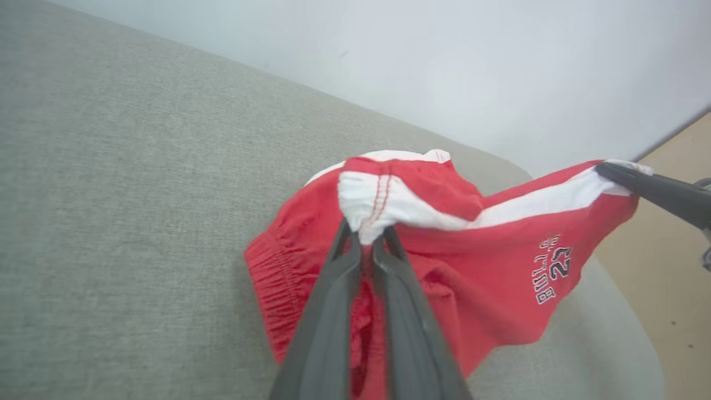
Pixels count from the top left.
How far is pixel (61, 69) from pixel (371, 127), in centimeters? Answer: Roughly 29.3 centimeters
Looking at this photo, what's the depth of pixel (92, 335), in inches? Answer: Roughly 4.3 inches
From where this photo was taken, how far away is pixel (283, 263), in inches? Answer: Roughly 5.8 inches
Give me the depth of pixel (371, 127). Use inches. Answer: Roughly 14.1 inches
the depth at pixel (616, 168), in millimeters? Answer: Roughly 225 millimeters
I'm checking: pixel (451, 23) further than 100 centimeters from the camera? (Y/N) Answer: N
